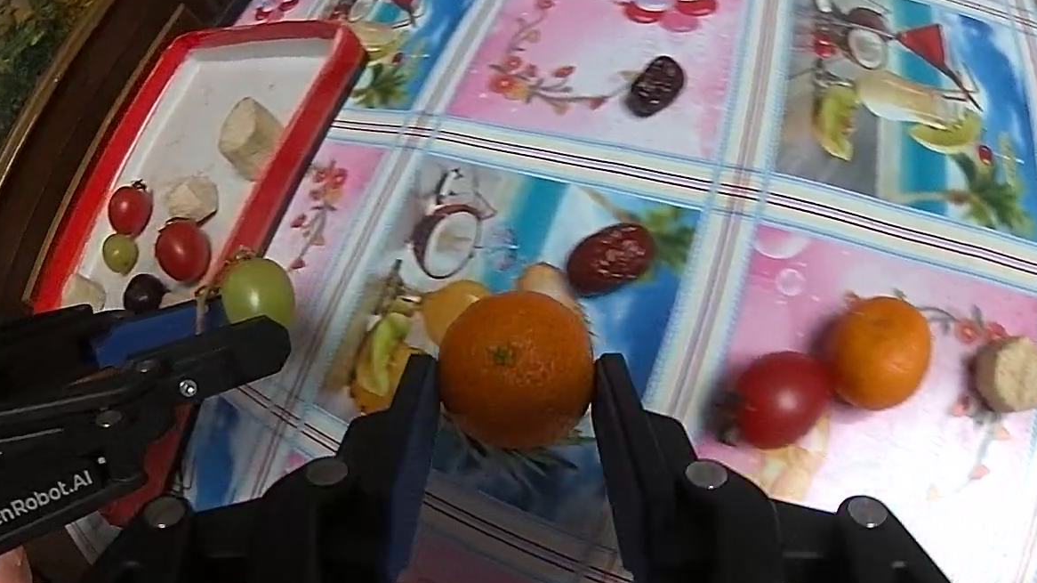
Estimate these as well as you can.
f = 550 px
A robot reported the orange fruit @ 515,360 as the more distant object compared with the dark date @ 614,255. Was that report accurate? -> No
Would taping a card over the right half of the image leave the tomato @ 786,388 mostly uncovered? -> No
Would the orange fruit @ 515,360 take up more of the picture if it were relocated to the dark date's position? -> No
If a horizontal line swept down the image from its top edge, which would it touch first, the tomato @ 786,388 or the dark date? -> The dark date
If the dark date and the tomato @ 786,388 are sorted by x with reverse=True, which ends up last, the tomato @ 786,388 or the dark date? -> The dark date
